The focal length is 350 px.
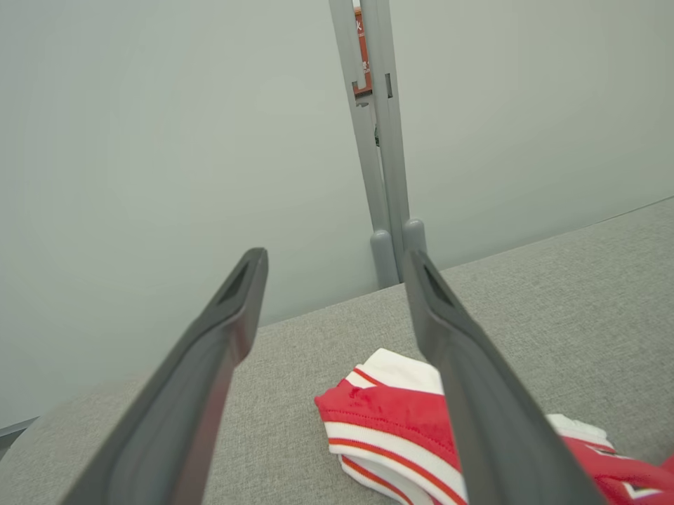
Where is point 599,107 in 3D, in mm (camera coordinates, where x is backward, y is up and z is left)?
(-585, 251, -454)

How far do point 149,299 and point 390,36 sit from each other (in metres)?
0.568

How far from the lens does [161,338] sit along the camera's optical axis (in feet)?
2.100

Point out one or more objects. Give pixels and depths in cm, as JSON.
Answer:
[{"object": "grey post", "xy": [392, 140], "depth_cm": 54.0}]

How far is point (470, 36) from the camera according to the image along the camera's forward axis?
47.8 centimetres

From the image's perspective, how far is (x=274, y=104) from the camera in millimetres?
472

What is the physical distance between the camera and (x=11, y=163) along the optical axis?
431 mm

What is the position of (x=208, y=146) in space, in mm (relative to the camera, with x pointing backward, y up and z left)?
(-481, 152, 185)

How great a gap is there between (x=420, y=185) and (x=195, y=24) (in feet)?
1.332

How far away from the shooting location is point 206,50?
418 millimetres

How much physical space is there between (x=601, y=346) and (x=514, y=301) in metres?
0.068

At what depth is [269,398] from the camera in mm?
266

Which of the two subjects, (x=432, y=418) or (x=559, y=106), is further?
(x=559, y=106)

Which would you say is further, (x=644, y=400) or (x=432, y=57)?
(x=432, y=57)

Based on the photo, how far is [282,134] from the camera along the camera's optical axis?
1.628 ft

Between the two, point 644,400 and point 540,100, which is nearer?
point 644,400

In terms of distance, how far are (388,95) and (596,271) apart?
35.1cm

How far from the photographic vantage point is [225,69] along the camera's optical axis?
43.4 cm
